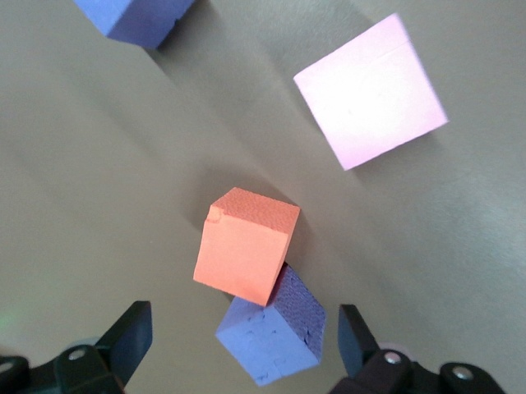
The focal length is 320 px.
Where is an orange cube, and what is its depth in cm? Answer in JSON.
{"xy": [249, 226], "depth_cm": 21.6}
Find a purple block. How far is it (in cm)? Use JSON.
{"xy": [274, 340], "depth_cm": 24.0}
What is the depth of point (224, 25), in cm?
23.4
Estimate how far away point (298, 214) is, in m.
0.256
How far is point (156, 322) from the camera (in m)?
0.345
